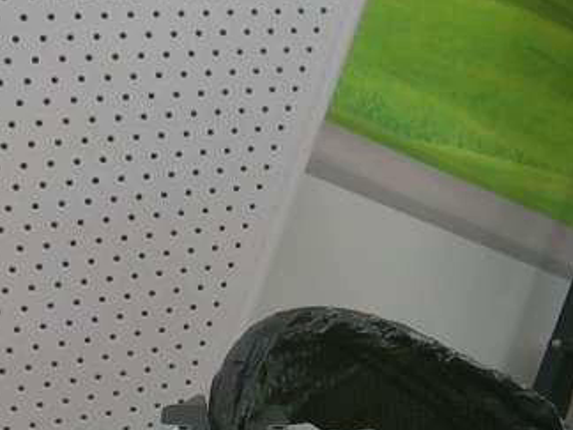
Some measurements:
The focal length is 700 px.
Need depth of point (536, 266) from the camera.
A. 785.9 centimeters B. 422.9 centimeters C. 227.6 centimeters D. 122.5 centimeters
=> D
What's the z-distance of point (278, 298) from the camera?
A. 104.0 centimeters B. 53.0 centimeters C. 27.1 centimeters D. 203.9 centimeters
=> A
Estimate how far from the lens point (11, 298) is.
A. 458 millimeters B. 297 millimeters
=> A
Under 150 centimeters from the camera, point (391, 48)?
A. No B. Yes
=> B
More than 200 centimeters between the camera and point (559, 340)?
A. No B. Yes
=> A
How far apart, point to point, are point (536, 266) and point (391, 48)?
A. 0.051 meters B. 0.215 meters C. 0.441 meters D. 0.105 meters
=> C
